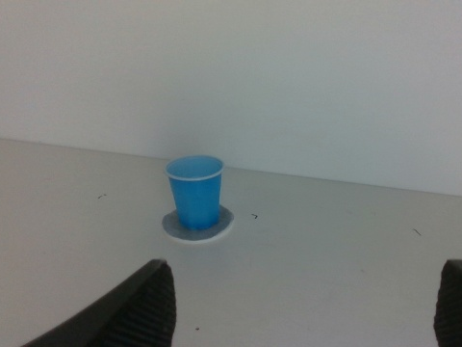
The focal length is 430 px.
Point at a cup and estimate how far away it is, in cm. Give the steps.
Location: (192, 172)
Edges: (193, 156), (193, 229)
Apparent size = 229 - 156 = 73 px
Physical size: about 9.2 cm
Depth = focal length * physical size / apparent size = 430 * 9.2 / 73 = 54.2 cm
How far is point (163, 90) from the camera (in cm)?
68.5
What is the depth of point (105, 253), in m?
0.493
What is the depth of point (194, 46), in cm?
64.1
